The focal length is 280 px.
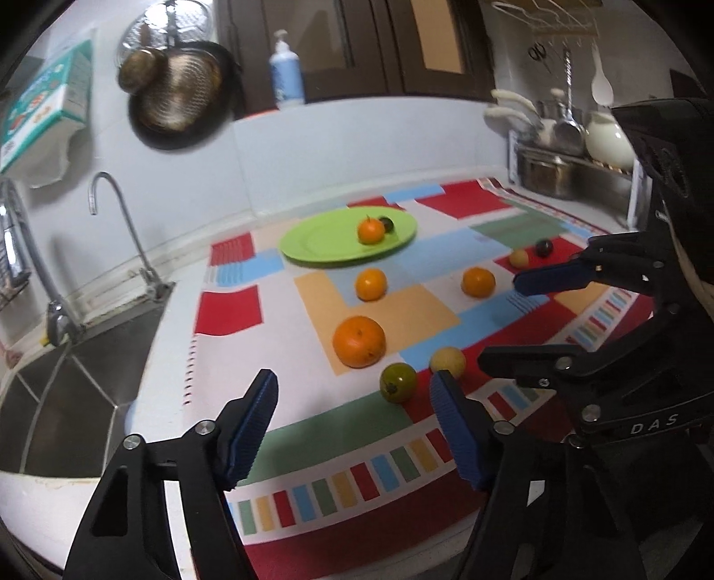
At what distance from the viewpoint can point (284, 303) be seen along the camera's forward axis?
0.31 m

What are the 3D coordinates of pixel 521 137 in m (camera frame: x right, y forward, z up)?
(0.482, 0.573, 0.476)

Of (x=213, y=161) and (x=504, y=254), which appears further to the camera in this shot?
(x=213, y=161)

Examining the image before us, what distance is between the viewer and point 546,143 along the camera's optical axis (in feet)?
1.61

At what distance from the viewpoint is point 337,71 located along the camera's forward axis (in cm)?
45.3

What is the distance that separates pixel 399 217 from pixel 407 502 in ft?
1.36

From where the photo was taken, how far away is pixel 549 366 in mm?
87

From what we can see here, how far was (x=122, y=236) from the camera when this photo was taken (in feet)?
1.34

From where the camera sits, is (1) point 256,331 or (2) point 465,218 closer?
(1) point 256,331

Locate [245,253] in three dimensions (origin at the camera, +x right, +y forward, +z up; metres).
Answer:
(-0.194, 0.458, 0.089)

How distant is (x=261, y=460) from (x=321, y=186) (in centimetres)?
51.1

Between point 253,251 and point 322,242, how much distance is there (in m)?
0.13

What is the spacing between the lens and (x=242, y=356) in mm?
245

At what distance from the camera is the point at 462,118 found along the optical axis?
540 mm

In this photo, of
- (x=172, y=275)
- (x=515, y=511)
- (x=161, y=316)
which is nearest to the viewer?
(x=515, y=511)

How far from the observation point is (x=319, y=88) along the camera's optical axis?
46.6 cm

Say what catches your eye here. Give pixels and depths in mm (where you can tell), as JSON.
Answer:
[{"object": "patchwork mat", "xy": [285, 428], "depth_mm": 178}, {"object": "steel sink", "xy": [66, 402]}, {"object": "yellow fruit", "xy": [448, 360], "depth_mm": 182}, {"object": "green fruit", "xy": [397, 382], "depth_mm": 174}, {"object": "green plate", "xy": [330, 240], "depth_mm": 430}, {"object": "soap bottle", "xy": [285, 71], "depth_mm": 375}]

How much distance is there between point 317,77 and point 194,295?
519mm
